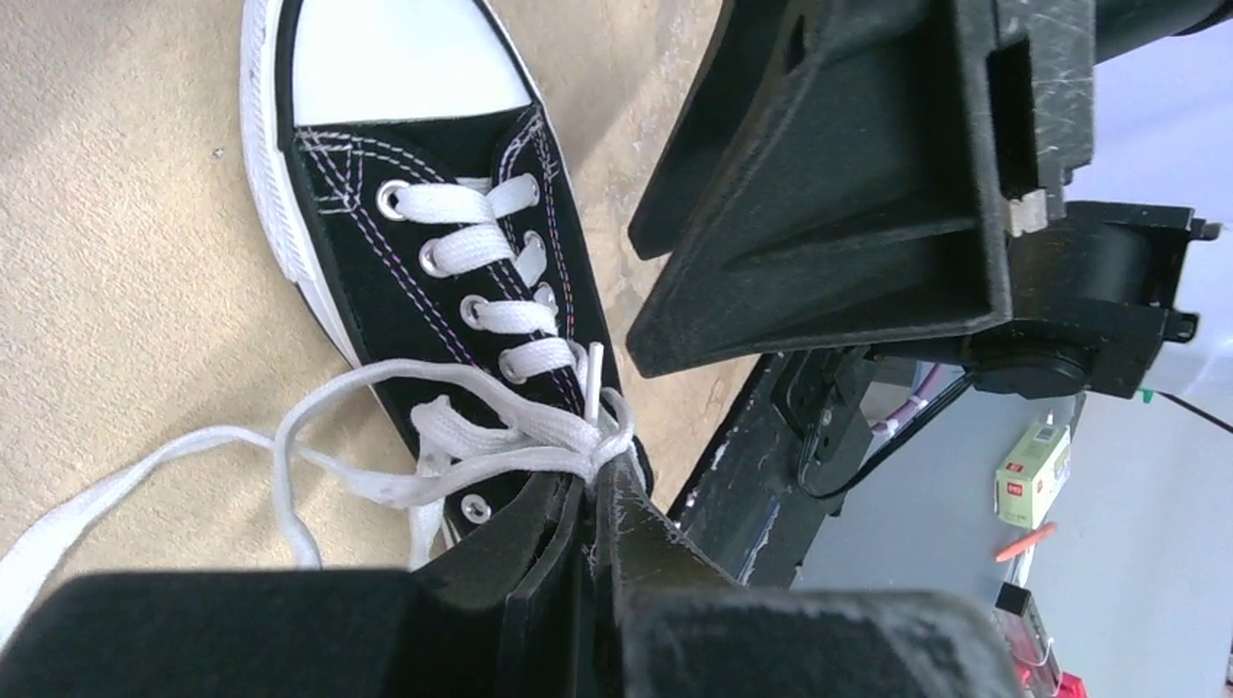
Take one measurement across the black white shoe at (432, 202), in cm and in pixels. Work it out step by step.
True size ≈ 8.4 cm
Opposite edges: (271, 244), (565, 168)
Apparent size = √((565 - 271)² + (244 - 168)²) = 304 px
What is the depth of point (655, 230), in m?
0.198
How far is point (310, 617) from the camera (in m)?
0.031
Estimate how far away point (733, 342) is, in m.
0.146
